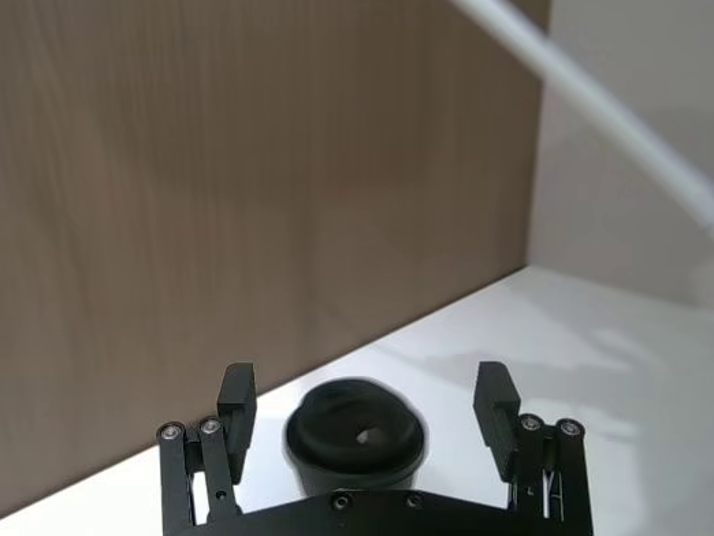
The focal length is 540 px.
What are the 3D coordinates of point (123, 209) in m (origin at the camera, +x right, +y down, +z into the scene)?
(-0.167, -0.041, 0.380)

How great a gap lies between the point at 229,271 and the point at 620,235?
544mm

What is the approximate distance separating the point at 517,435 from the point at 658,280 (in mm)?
668

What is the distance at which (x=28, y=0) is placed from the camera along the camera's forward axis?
1.015 ft

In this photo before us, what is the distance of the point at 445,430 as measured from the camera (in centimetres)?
43.8

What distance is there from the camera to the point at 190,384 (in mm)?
458

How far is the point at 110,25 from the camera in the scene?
0.343 meters

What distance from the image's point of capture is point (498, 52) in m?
0.626

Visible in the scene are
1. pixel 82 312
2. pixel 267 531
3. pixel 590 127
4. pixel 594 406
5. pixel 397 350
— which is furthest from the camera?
pixel 590 127

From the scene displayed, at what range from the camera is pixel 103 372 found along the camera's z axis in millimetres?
401

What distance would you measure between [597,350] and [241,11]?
17.91 inches

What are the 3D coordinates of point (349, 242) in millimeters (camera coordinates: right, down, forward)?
(-8, -25, 545)

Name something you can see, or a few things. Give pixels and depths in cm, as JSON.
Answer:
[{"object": "cup", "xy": [354, 438], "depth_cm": 30.0}]

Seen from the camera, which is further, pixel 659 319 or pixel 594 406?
pixel 659 319

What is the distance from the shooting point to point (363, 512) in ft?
0.393

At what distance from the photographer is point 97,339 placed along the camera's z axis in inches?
15.43

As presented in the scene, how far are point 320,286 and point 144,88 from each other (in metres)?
0.244

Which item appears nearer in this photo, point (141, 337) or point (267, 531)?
point (267, 531)
